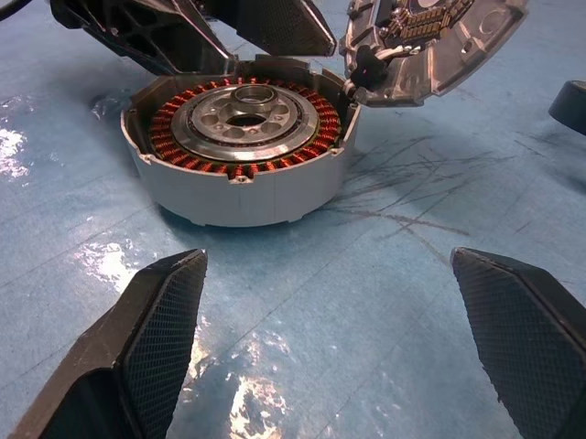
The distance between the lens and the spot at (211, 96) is 16cm.
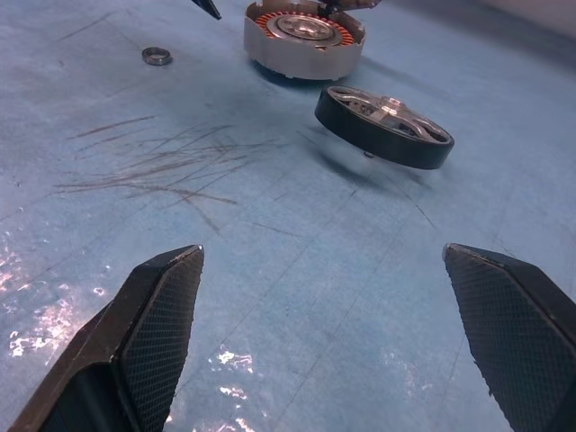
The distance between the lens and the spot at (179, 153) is 20cm.
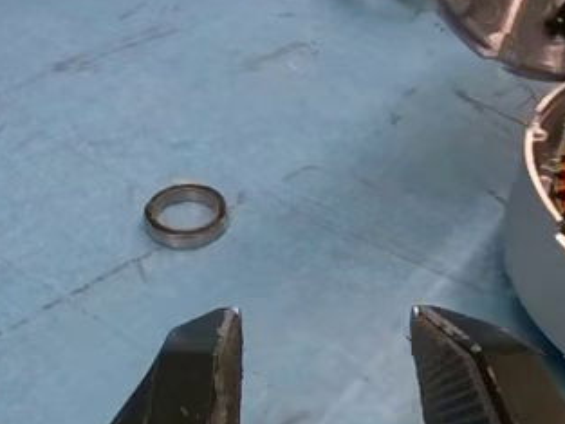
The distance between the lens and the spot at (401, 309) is 15cm.
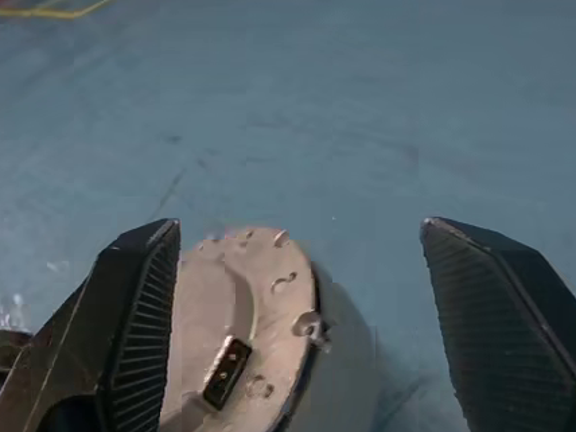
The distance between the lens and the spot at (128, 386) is 7cm.
